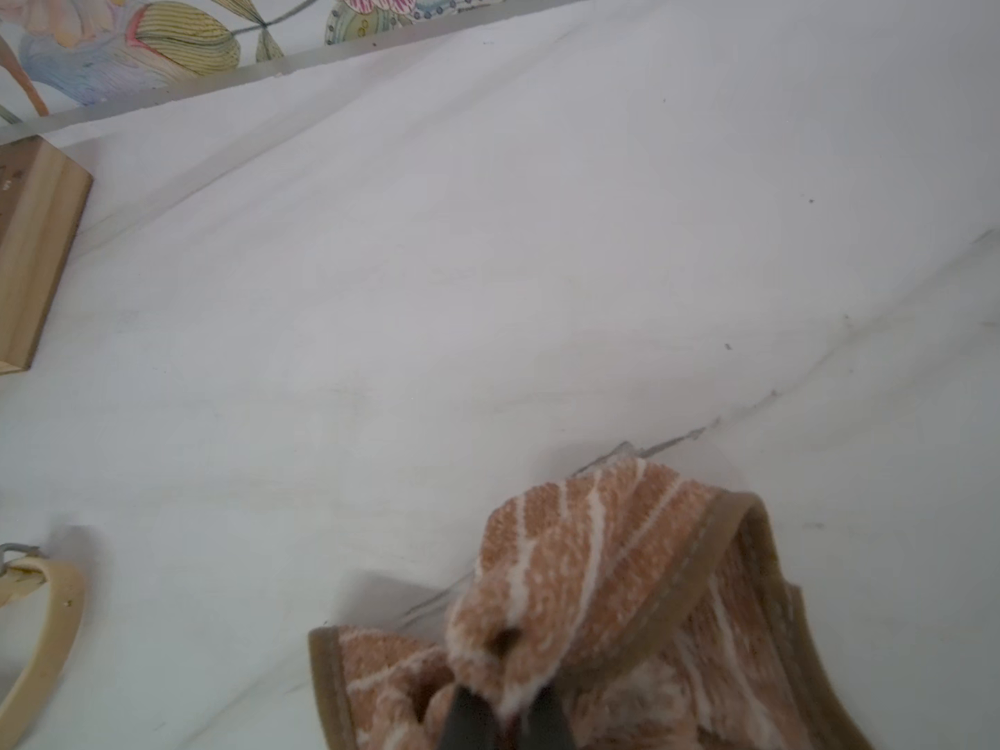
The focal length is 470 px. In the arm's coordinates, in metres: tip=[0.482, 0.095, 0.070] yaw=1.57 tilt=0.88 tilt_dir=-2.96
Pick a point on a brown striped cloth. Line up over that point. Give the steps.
Brown striped cloth: at (607, 576)
Spot straight below the gripper: (503, 665)
Offset right in the picture ≈ 0.022 m
Offset up in the picture ≈ 0.015 m
Picture right, in the arm's axes = (cos(yaw), sin(yaw)) = (cos(1.57), sin(1.57)) = (0.001, 1.000)
Picture up, in the arm's axes = (-sin(yaw), cos(yaw)) = (-1.000, 0.001)
Move = offset right · picture right + offset up · picture up = 0.022 · (0.001, 1.000) + 0.015 · (-1.000, 0.001) = (-0.015, 0.022) m
Target = tip + move = (0.482, 0.095) + (-0.015, 0.022) = (0.467, 0.117) m
Length of the move = √((-0.015)² + 0.022²) = 0.027 m
Lined up before the move (within 0.02 m)? 0.027 ≥ 0.02, so no
